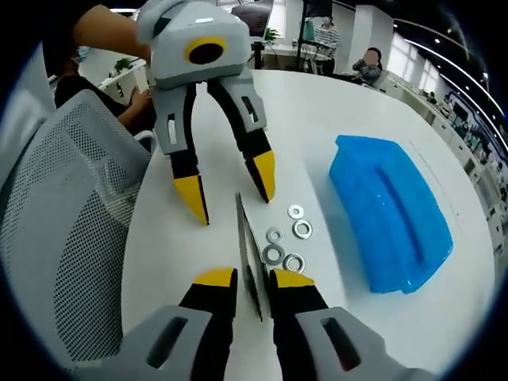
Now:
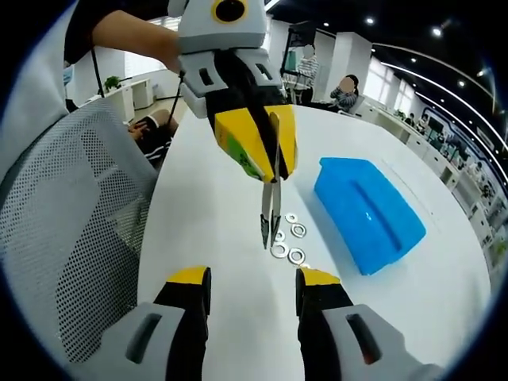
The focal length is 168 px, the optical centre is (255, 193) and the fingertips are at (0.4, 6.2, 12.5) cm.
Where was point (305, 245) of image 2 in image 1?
[308, 249]
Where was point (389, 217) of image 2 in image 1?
[414, 217]
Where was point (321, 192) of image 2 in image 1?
[337, 178]
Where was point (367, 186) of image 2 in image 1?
[392, 173]
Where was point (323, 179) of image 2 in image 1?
[339, 163]
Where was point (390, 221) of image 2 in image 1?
[415, 222]
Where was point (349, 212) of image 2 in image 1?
[368, 206]
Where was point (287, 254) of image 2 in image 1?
[283, 260]
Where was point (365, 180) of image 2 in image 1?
[390, 166]
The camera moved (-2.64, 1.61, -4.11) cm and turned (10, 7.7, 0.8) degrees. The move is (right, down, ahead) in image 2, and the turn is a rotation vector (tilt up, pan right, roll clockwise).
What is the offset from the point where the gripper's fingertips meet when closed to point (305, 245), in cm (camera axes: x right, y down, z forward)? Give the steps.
In image 1: (308, 249)
Lens distortion: small
With the camera's turn undone = (308, 249) rotated by (-10, -7.7, -0.8) degrees = (288, 281)
Shift in y = 281 - 245 = 36 px
Pixels from centre = 281 - 193 = 88 px
Depth = (focal length * move down - pixels from centre * move ahead) / shift = (168 * 1.61 - 88 * (-4.11)) / 36 = (270.48 - (-361.68)) / 36 = 632.16 / 36 = 17.6 cm
Right of the camera: about 5.7 cm
Down from the camera: about 5.9 cm
From the fingertips = (right, down, depth) - fingertips = (5.7, 5.9, 17.6) - (0.4, 6.2, 12.5) = (5.3, -0.3, 5.1) cm
Would the fingertips close on that exact spot? no
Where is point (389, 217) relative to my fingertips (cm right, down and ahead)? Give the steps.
In image 1: (414, 217)
Lens distortion: too large to triangulate
Depth: about 20.4 cm
Right of the camera: about 21.5 cm
Down from the camera: about 3.9 cm
From the fingertips = (right, down, depth) - fingertips = (21.5, 3.9, 20.4) - (0.4, 6.2, 12.5) = (21.1, -2.3, 7.9) cm
Would the fingertips close on that exact spot? no
